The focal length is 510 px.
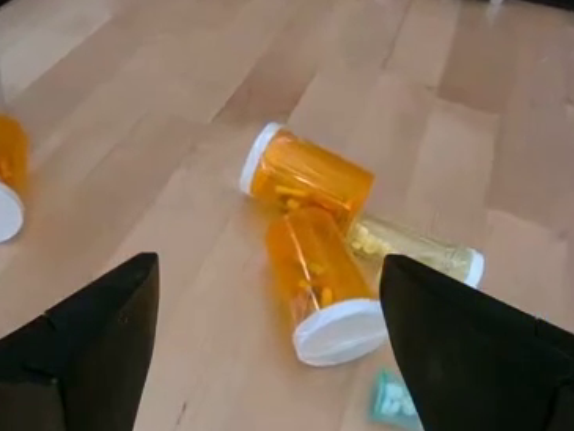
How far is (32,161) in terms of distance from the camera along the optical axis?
12.27 inches

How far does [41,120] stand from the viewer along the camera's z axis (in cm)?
33.8

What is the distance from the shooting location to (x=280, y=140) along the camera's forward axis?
0.293m

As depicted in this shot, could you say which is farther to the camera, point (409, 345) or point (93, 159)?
point (93, 159)

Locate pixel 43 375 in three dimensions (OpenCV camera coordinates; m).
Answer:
(-0.029, 0.019, 0.058)

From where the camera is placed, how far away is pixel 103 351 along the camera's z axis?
73 millimetres

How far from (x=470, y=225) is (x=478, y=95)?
14.4cm

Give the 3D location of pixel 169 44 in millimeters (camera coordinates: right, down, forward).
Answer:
(-101, -145, 418)

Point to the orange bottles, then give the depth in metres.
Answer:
(313,216), 0.277 metres

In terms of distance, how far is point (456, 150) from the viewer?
373 millimetres

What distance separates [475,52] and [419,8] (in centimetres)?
8.4

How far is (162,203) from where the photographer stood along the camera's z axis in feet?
0.997

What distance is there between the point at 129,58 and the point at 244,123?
4.72 inches

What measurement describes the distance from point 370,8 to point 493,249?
28.7 cm

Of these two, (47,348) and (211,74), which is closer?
(47,348)

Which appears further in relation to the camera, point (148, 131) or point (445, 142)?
point (445, 142)

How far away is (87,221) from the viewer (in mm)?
288

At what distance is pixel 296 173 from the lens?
29.0 cm
